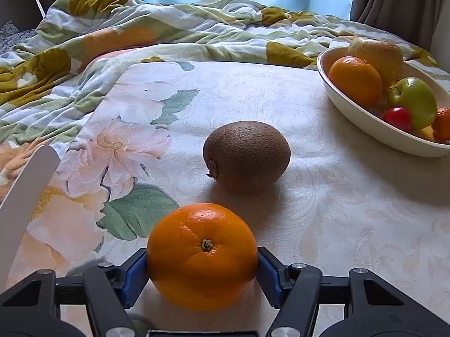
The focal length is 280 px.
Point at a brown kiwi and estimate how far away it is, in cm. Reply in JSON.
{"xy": [246, 155], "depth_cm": 17.5}
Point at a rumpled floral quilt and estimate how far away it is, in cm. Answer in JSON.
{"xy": [60, 52], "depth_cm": 71.8}
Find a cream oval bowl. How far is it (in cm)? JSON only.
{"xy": [391, 133], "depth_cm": 19.2}
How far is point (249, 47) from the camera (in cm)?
66.2
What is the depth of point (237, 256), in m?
0.12
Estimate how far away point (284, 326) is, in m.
0.06
